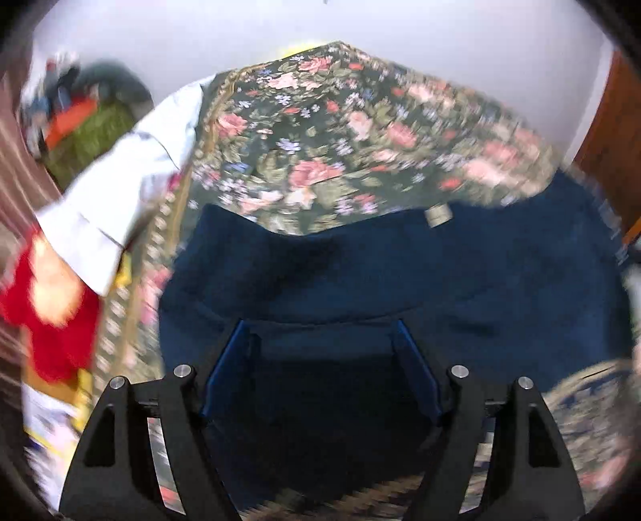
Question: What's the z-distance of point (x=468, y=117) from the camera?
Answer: 13.6 in

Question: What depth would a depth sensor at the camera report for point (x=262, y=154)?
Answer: 11.0 in

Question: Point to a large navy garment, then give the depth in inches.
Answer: (x=381, y=273), 5.9 in

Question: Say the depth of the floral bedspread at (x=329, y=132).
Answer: 12.3 in

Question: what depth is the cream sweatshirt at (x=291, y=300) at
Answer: not in view

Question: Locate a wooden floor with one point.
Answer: not in view

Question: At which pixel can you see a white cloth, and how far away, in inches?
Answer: (x=132, y=176), 10.6 in

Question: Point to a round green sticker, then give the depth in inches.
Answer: not visible

